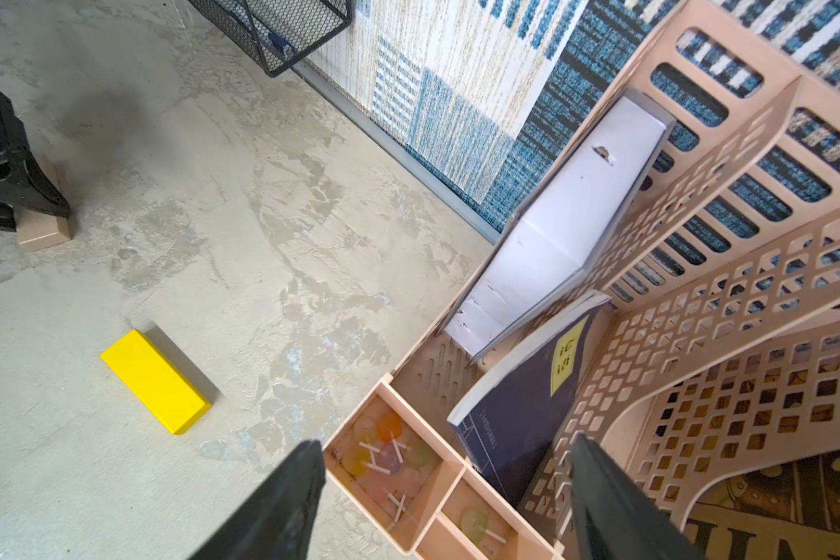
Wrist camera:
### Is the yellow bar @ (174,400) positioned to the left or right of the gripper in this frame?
left

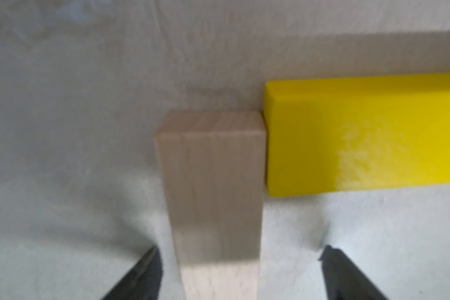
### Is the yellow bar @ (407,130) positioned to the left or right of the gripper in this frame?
right

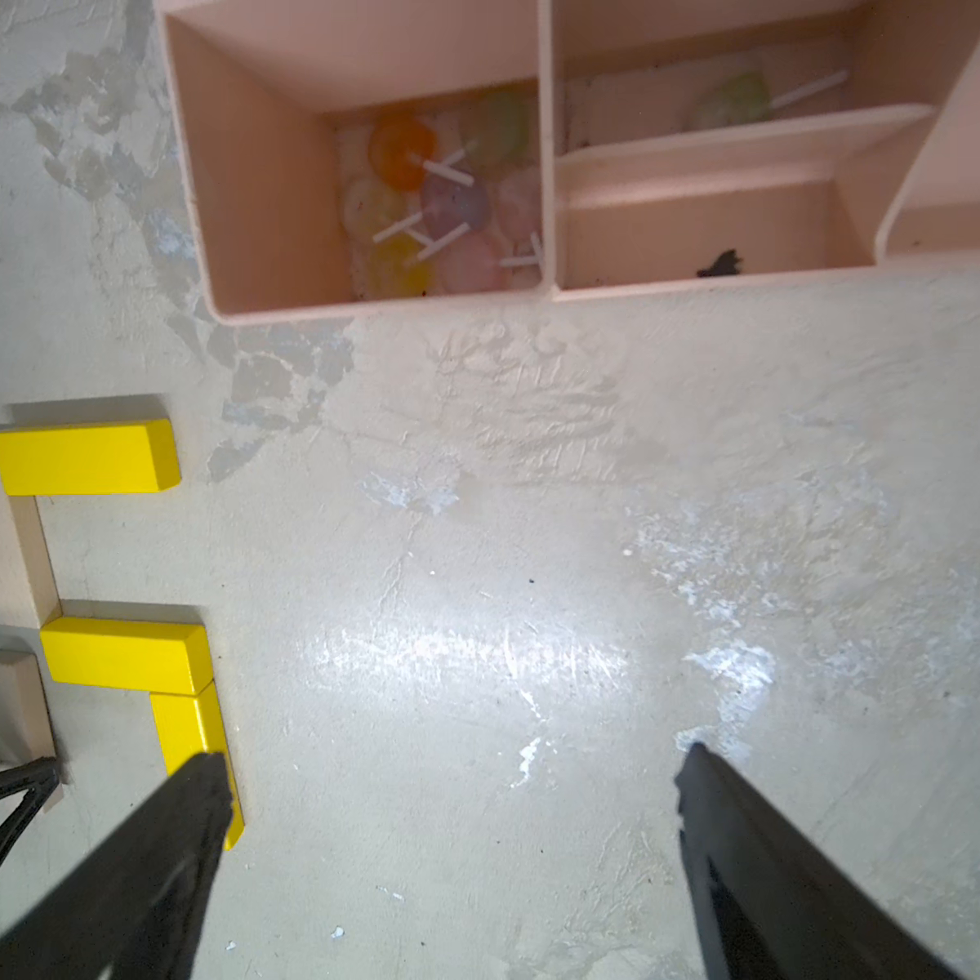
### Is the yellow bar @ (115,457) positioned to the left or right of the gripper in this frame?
left

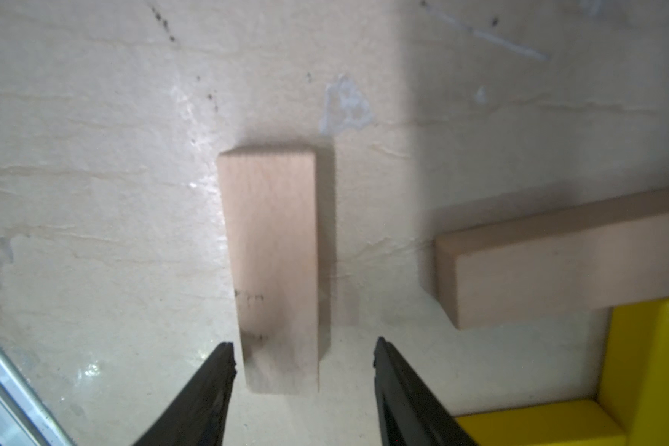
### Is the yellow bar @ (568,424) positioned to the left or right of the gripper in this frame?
right

